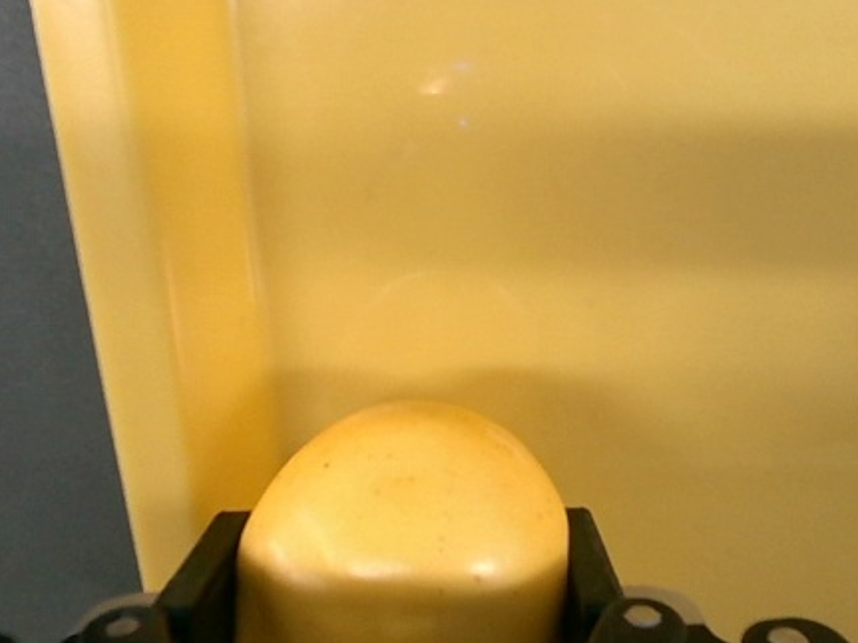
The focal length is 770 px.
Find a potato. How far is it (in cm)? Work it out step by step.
Pixel: (405, 548)
Opposite edges: (237, 579), (568, 579)
Apparent span = 568 - 237 = 331 px
Real span: about 5.6 cm
Depth = focal length * real span / apparent span = 770 * 5.6 / 331 = 13.0 cm
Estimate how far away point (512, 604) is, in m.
0.122
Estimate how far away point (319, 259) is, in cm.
16.5
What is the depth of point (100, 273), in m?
0.140
